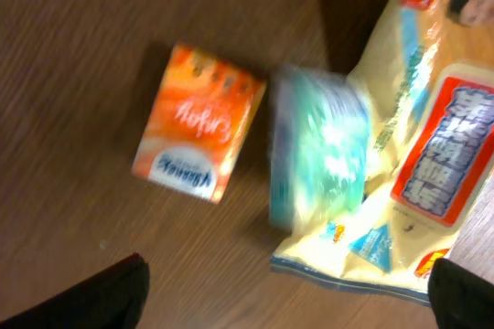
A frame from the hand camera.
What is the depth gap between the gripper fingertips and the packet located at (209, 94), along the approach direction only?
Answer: 9.2 cm.
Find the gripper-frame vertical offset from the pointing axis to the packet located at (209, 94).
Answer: Up 3.8 cm.
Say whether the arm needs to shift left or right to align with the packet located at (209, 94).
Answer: Left.
